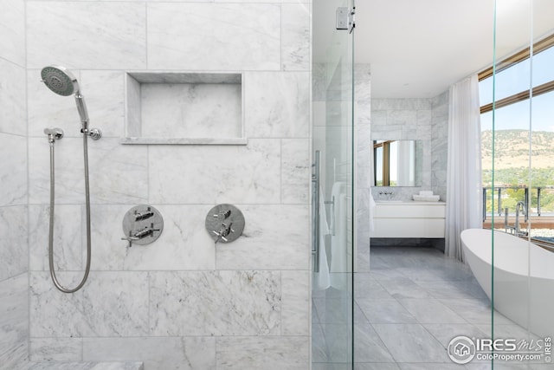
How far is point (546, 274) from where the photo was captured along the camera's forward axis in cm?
66

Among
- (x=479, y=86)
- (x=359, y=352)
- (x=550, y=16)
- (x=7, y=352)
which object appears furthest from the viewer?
(x=479, y=86)

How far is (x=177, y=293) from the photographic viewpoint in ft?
4.59

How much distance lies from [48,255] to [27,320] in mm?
331

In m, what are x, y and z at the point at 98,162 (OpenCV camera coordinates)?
(-0.90, -0.11, 1.38)

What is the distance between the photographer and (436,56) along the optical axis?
3410 millimetres

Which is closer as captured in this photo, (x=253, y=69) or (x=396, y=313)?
(x=253, y=69)

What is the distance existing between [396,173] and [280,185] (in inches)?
166

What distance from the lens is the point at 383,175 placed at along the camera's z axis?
16.5 ft

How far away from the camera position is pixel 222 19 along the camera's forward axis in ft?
4.48

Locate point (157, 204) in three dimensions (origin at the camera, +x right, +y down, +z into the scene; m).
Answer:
(-0.61, 0.10, 1.39)

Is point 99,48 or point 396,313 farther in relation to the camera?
point 396,313

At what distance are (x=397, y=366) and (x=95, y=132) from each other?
220 cm

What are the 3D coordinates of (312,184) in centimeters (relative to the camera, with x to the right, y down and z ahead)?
(18, 0, 141)

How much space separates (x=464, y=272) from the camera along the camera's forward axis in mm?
3578

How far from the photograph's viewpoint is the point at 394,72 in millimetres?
3852

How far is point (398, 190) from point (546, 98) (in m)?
4.67

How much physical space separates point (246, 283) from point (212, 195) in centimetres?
48

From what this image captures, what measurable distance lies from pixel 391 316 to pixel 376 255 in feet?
7.23

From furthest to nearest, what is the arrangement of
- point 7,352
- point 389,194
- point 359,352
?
point 389,194
point 359,352
point 7,352

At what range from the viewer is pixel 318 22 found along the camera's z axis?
1387mm

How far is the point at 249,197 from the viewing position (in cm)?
140

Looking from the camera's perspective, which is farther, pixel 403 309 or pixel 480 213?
pixel 480 213
